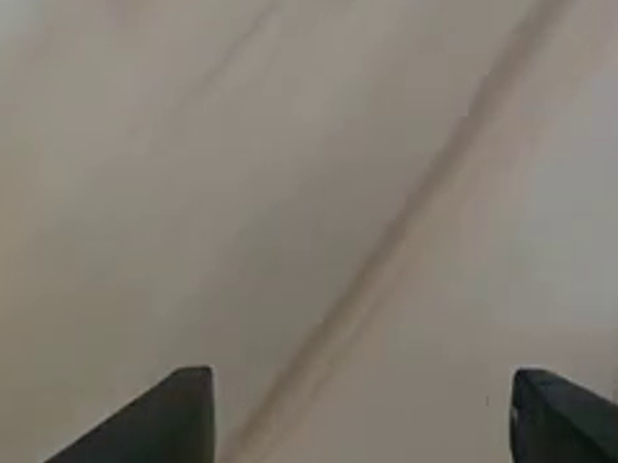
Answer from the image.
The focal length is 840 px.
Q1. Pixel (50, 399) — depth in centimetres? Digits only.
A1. 20.3

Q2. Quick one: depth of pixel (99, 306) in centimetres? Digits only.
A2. 20.3

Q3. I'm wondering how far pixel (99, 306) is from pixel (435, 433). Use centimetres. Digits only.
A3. 8.5

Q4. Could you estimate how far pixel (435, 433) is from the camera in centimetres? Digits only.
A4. 18.5

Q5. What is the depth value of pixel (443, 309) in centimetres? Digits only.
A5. 18.8

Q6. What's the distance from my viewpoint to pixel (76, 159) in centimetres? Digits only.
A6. 20.8

